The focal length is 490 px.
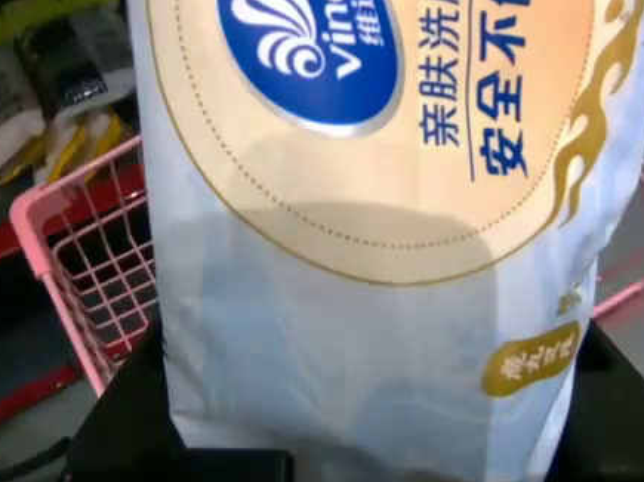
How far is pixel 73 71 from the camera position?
622 mm

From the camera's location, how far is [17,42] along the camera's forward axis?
0.656 meters

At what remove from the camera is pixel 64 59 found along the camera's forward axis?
631 millimetres

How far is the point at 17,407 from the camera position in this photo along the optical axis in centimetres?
91.9

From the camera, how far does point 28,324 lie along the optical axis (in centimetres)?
94.5

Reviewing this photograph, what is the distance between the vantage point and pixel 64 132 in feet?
2.032

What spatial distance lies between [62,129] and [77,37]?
0.133 metres

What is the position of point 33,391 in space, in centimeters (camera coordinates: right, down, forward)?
(-55.4, 28.9, 92.1)

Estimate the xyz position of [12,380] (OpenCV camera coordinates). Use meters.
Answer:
(-0.591, 0.267, 0.915)

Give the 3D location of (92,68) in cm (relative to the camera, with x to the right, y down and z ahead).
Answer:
(-29.6, -22.2, 62.0)

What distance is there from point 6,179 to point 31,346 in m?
0.440

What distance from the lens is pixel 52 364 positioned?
0.932 meters

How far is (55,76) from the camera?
62.4 centimetres

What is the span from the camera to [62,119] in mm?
614
